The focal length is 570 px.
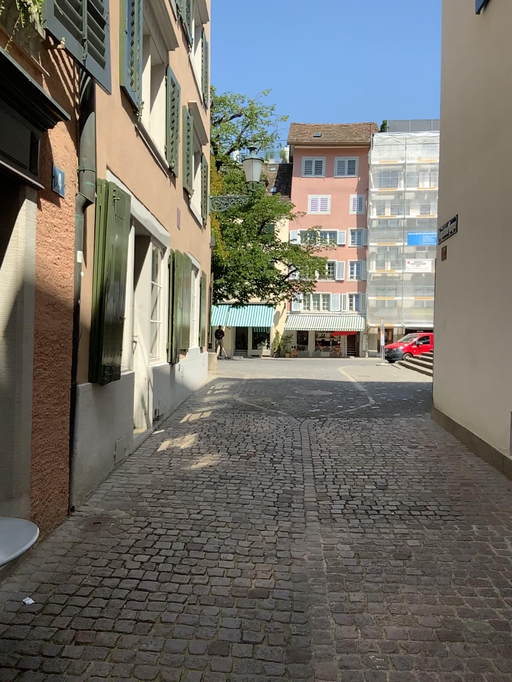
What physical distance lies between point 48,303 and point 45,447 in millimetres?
871

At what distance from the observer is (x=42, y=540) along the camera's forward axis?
133 inches

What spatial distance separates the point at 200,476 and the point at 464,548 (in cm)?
221

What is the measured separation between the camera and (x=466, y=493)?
446 cm

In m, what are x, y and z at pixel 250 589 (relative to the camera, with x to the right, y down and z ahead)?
(-0.03, 1.28, 2.92)

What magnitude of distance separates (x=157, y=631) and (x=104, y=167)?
3.50m

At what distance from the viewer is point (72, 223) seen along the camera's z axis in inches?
146

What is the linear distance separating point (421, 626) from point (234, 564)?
1.05 m

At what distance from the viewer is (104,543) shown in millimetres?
3393

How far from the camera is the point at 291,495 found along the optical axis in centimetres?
437

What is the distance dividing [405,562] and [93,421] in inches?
101

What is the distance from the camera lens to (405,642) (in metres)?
2.46

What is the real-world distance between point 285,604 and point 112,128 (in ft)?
13.4

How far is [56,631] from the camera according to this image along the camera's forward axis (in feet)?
8.10

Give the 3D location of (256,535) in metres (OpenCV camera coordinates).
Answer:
(-0.01, 1.24, 3.60)

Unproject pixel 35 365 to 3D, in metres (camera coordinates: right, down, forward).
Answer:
(-1.27, 0.15, 3.26)

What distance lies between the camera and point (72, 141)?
367 centimetres

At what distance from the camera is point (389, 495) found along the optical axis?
173 inches
